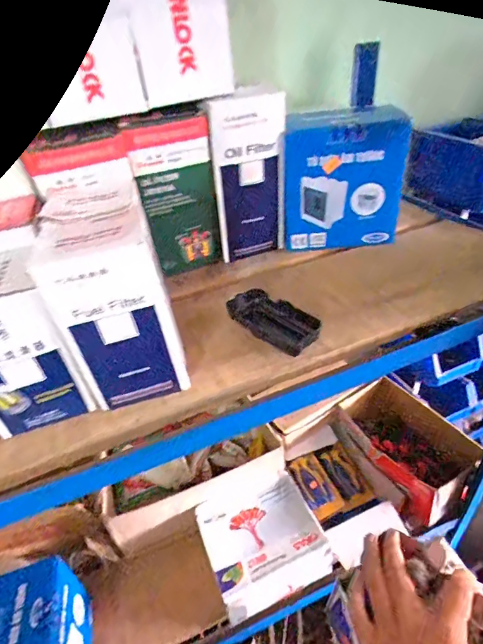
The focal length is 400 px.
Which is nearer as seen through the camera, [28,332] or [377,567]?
[28,332]

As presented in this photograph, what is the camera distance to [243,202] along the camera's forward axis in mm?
533

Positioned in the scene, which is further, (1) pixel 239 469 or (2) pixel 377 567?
(1) pixel 239 469

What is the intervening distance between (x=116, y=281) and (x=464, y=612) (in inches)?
15.49

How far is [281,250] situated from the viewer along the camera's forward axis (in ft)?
1.959

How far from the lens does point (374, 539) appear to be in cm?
39.6

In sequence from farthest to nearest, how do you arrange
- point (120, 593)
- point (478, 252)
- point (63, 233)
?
point (120, 593)
point (478, 252)
point (63, 233)

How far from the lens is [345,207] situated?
0.555 metres

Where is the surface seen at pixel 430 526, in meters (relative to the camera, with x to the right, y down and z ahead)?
(0.367, 0.396, 0.767)

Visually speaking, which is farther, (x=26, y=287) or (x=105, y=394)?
(x=105, y=394)

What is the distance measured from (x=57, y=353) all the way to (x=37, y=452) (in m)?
0.093

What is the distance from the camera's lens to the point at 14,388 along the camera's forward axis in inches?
13.26

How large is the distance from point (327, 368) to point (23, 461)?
295 mm

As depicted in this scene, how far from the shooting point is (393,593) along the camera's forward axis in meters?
0.350

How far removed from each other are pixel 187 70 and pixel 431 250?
418 mm

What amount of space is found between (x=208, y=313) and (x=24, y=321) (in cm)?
22.6

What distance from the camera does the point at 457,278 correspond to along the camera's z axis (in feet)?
2.003

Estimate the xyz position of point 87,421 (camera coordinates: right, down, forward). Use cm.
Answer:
(-14.3, 9.2, 36.8)

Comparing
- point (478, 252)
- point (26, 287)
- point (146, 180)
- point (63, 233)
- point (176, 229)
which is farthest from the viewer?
point (478, 252)

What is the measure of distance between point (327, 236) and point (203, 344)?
10.20 inches

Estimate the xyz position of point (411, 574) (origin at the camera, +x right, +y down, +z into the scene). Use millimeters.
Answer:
(153, 228, 358)

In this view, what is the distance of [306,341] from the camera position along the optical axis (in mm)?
411

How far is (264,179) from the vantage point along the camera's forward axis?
528 millimetres
